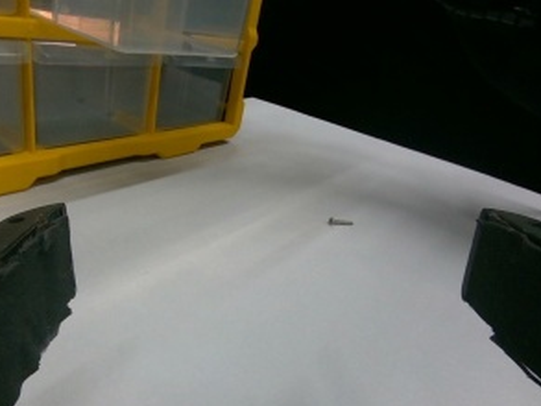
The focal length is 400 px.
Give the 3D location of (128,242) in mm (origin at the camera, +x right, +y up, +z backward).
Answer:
(-96, -27, -262)

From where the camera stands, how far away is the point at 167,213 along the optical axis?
30.9 cm

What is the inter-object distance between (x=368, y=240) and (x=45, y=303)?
0.965ft

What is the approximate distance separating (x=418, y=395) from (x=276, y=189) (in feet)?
0.764

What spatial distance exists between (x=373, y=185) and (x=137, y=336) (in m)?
0.339

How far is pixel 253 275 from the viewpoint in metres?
0.262

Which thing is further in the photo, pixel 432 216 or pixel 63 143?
pixel 432 216

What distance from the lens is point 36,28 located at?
0.260 m

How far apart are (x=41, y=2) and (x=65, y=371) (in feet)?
0.789

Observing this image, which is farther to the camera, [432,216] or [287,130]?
[287,130]

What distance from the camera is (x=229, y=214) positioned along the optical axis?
330 millimetres

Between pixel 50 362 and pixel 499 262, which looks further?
pixel 50 362

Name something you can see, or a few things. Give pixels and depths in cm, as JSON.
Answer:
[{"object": "organizer", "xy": [24, 159], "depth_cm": 28.2}]

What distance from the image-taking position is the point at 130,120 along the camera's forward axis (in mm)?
368

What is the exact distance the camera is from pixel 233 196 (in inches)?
14.29

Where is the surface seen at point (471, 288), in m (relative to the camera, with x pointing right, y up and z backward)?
(0.046, -0.020, -0.097)

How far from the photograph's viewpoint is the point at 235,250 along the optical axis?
0.285 metres

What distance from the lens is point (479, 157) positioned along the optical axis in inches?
25.55
